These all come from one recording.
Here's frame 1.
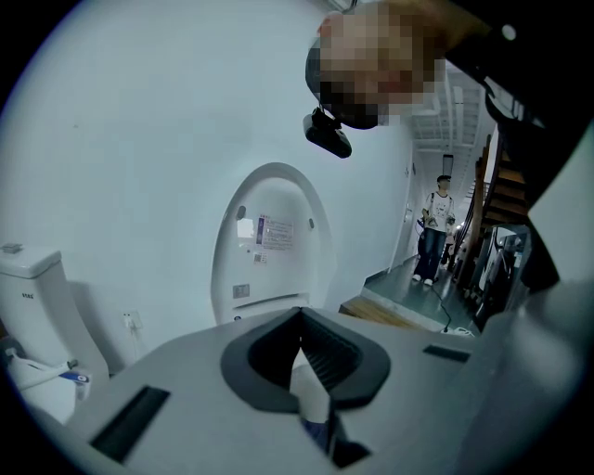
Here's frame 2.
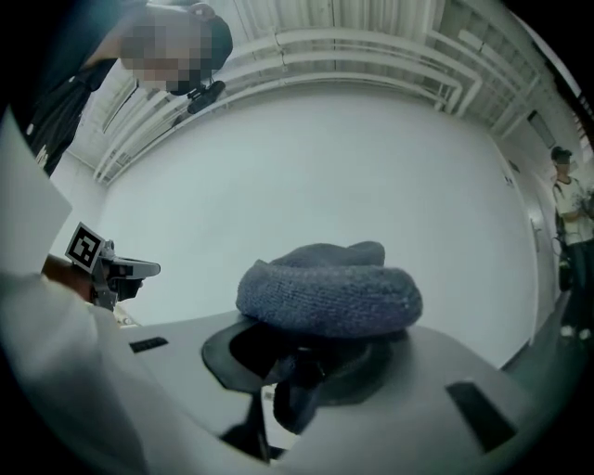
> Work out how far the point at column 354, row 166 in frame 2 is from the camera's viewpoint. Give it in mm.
It's roughly 607 mm from the lens.
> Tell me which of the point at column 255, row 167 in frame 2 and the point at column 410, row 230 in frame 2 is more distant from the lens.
The point at column 255, row 167 in frame 2 lies farther out.
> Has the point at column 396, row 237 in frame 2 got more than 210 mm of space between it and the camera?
yes
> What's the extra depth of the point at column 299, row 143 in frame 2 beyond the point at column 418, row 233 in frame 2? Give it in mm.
224 mm, approximately.
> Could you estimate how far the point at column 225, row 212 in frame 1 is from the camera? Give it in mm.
305 mm, roughly.
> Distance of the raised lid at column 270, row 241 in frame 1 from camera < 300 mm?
no
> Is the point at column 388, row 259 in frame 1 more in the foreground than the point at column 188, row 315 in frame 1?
no
